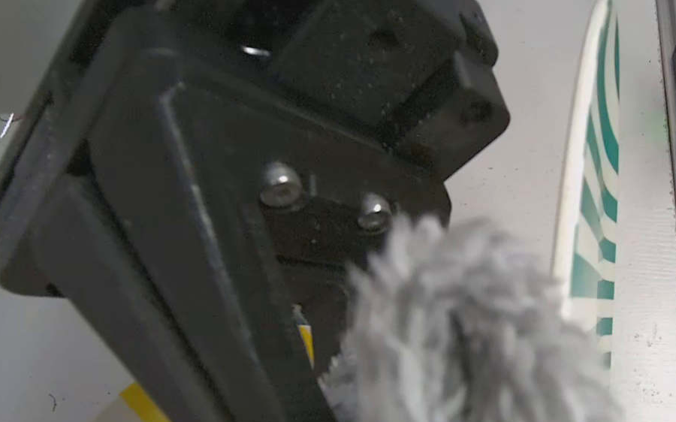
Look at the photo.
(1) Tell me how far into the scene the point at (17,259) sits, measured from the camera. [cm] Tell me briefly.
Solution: Close to 10.9 cm.
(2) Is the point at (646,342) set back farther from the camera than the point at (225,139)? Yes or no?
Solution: Yes
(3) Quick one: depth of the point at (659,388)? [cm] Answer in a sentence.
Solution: The depth is 32.3 cm.
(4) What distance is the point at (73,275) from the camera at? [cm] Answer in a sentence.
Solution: I'd estimate 9.5 cm.
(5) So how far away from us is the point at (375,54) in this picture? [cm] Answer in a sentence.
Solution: The point at (375,54) sits about 10.6 cm away.
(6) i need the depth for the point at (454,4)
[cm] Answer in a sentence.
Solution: It's about 11.1 cm away.
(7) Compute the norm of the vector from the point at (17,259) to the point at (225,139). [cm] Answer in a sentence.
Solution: My estimate is 4.8 cm.
